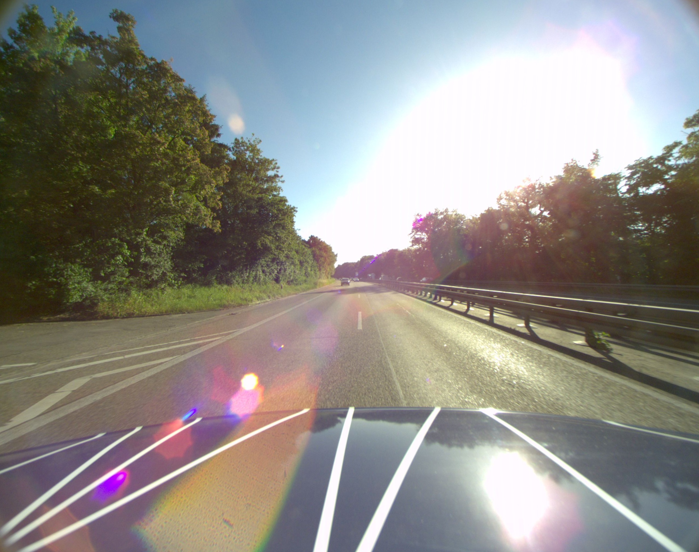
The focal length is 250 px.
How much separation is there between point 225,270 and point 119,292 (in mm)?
9228

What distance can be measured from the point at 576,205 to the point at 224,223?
31.0 meters

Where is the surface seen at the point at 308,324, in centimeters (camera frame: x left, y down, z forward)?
(152, 181, 945)

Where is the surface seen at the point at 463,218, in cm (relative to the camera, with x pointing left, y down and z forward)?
(-2737, -1366, 6082)

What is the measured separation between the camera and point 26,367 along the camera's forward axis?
5.50 m

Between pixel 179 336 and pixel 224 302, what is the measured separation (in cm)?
687

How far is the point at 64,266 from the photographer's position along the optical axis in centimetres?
925

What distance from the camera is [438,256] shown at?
207ft

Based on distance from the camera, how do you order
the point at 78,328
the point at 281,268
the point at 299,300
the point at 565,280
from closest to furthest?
1. the point at 78,328
2. the point at 299,300
3. the point at 565,280
4. the point at 281,268

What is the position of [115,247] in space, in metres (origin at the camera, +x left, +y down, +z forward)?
(9.81, -1.17, 10.81)

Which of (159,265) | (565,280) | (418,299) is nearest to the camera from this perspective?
(159,265)

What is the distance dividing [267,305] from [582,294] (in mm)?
24235

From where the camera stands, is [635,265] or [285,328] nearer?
[285,328]

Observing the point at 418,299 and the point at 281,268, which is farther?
the point at 281,268

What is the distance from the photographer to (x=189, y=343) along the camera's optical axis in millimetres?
7344

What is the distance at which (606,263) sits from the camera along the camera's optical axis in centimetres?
2263

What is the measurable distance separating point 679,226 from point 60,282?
34467mm

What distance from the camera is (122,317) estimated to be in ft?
33.7

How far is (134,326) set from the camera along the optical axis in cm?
952

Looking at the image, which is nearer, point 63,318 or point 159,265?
point 63,318

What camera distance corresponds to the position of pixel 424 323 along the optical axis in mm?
8903

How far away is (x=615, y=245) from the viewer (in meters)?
21.5

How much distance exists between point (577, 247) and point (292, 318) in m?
27.4
